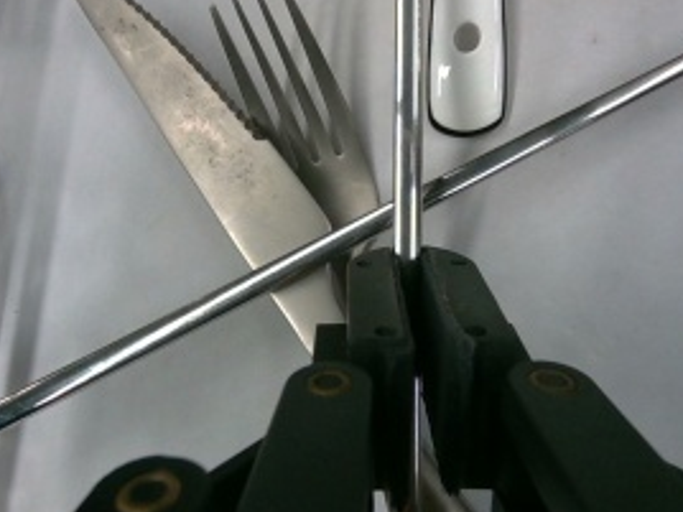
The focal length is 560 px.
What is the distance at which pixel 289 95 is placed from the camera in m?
0.14

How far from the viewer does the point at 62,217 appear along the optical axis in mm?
159

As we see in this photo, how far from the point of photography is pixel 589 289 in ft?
0.40

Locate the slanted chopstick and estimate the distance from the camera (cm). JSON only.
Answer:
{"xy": [610, 95], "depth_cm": 11.9}

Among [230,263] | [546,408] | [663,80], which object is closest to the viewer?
[546,408]

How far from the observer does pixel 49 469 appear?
161 mm

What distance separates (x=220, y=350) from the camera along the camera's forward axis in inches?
5.77

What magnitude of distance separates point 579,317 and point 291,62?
9.3 cm

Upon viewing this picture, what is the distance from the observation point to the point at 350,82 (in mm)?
136

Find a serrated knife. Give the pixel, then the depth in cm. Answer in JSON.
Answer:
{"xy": [205, 151], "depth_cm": 12.9}

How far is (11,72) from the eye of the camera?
16.2 cm

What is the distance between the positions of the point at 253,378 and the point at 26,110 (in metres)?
0.10

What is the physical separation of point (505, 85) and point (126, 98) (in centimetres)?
10.0

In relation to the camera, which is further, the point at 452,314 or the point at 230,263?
the point at 230,263

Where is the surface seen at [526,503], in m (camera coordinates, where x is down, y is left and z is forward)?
(0.029, -0.021, 0.063)

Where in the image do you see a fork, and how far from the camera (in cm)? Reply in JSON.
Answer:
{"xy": [335, 179], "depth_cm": 13.7}

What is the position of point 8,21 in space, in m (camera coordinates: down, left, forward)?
(-0.068, 0.096, 0.162)

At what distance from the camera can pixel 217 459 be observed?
147mm

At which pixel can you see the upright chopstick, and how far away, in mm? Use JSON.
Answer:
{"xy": [406, 75], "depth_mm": 100}

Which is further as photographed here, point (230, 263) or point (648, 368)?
point (230, 263)

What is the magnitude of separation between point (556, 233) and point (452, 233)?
0.077ft
